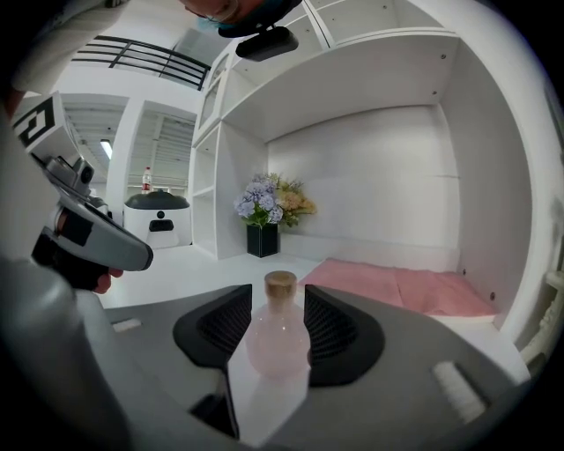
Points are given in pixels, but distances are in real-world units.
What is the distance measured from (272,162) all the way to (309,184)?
8.36 inches

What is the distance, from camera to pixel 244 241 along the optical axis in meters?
0.497

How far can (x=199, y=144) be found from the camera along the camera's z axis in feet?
1.629

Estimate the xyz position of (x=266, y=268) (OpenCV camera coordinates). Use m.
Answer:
(-0.042, 0.129, 0.372)

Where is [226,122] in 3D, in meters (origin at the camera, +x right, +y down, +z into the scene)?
(-0.197, -0.361, 0.389)

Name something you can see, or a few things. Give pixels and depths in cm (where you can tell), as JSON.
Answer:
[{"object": "pink mat", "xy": [397, 286], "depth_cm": 20.0}, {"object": "small container", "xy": [278, 338]}, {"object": "black pot", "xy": [263, 240], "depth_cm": 45.1}]

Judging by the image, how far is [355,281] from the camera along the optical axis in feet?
0.819

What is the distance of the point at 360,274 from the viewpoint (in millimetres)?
275

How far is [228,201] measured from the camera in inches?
17.18

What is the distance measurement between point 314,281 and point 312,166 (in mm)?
367

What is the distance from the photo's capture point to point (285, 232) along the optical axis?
515 mm

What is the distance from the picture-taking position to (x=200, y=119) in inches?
19.25

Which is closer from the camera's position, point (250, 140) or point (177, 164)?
point (250, 140)

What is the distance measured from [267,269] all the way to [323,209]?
25.8 cm

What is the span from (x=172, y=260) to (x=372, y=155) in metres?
0.732

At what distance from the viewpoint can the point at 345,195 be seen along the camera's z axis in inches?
14.85

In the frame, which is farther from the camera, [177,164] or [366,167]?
[177,164]

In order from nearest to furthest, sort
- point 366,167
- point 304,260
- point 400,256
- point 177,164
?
point 400,256, point 366,167, point 304,260, point 177,164
